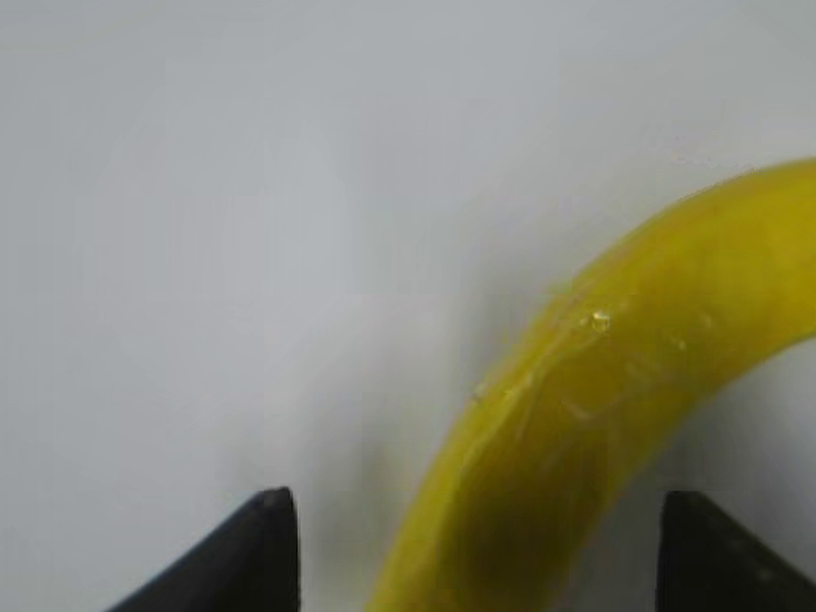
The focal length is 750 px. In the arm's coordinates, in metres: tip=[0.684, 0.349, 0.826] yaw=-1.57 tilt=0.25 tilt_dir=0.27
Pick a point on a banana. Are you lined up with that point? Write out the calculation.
Banana: pixel (614, 416)
Spot straight below the gripper: (484, 506)
Offset right in the image ~ 0.024 m
Offset up in the image ~ 0.017 m
Image right, in the arm's axes = (cos(yaw), sin(yaw)) = (cos(-1.57), sin(-1.57)) = (0.001, -1.000)
Image up, in the arm's axes = (-sin(yaw), cos(yaw)) = (1.000, 0.001)
Move = offset right * image right + offset up * image up = 0.024 * (0.001, -1.000) + 0.017 * (1.000, 0.001) = (0.017, -0.024) m
Target = tip + move = (0.684, 0.349) + (0.017, -0.024) = (0.701, 0.325) m
Length of the move = sqrt(0.017**2 + (-0.024)**2) = 0.029 m
Lined up (within 0.02 m)? 0.029 >= 0.02, so no
